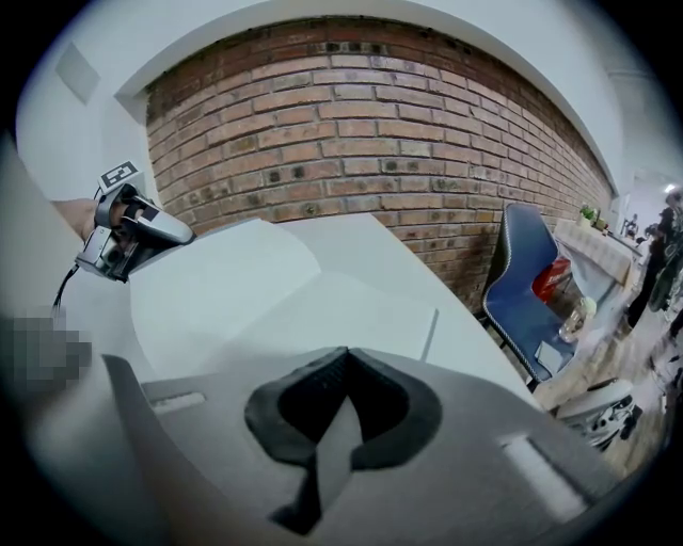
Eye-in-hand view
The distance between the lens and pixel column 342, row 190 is 49 centimetres.
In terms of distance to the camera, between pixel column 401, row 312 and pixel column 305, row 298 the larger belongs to pixel column 305, row 298.
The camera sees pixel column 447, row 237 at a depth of 62 centimetres.
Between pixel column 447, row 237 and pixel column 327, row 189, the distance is 53 centimetres.
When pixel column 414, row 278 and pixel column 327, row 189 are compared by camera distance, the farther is pixel column 327, row 189.
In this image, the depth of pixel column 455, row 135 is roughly 41 centimetres.
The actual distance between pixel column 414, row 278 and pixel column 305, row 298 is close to 14 centimetres.
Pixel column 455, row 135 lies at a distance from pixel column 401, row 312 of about 67 centimetres.
